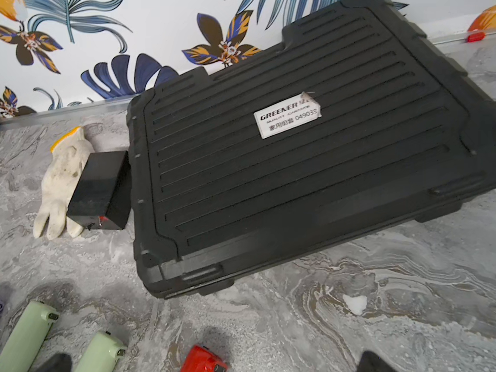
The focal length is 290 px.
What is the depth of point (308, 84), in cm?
32.8
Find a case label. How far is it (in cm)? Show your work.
Position in the image: (294, 112)
Endpoints: (258, 126), (317, 103)
Size in the image = √((317 - 258)² + (126 - 103)²) = 63 px
Real size ≈ 6.6 cm
Depth = focal length · real size / size in the image = 290 · 6.6 / 63 = 30.4 cm
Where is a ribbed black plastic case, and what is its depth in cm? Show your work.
Position in the image: (242, 202)
Endpoints: (131, 193), (469, 81)
Size in the image = √((469 - 131)² + (193 - 81)²) = 356 px
Real size ≈ 35.2 cm
Depth = focal length · real size / size in the image = 290 · 35.2 / 356 = 28.7 cm
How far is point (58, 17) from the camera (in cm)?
47.4
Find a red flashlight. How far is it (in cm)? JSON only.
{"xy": [204, 369], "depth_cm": 26.9}
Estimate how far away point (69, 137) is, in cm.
53.3
